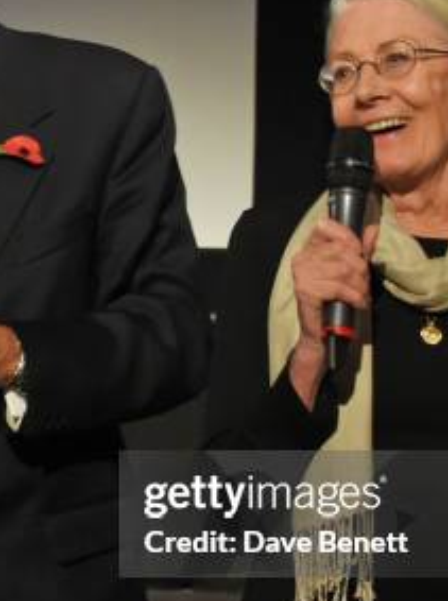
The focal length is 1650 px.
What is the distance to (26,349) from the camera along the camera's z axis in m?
1.58

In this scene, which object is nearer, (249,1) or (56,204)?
(56,204)

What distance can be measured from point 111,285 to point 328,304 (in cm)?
28

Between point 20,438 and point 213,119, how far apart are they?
122 inches

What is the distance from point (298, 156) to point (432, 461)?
3.03 m

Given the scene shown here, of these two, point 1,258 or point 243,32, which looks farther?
point 243,32

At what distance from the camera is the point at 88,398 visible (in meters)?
1.61

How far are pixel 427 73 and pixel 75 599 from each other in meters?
0.67

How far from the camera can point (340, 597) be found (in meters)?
1.71

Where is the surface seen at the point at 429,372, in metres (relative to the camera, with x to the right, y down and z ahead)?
(0.22, 0.08, 1.75)

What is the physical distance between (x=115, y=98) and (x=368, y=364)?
0.39 metres

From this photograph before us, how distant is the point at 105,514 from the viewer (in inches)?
67.7

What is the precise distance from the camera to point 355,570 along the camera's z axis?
1726 millimetres

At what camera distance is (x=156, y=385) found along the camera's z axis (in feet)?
5.57

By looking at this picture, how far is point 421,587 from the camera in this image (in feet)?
5.67

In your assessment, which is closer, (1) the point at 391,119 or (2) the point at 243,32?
(1) the point at 391,119

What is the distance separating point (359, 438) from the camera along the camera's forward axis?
67.4 inches

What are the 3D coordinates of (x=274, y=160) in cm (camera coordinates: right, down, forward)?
(15, -40, 471)

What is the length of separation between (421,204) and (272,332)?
219 millimetres

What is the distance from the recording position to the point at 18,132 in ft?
5.63

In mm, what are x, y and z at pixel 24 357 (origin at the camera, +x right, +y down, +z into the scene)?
(-191, 55, 1572)
